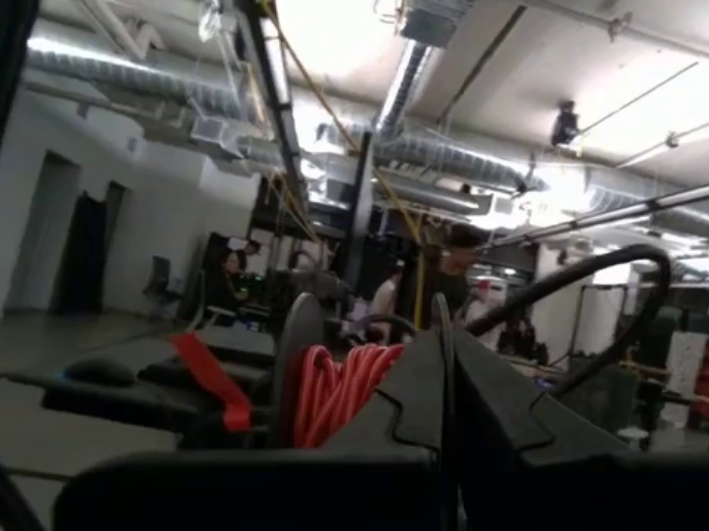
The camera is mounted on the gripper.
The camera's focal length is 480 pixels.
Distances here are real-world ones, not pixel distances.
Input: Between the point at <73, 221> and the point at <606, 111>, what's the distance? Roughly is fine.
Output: 5.5 m
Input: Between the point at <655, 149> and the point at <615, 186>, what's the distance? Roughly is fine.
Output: 0.5 m
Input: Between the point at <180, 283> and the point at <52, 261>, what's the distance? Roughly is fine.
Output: 1.4 m
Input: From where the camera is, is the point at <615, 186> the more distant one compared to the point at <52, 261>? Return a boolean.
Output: false
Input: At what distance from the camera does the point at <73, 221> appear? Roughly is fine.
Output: 5.6 m
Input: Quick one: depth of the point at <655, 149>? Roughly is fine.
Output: 3.9 m
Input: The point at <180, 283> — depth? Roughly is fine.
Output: 5.6 m
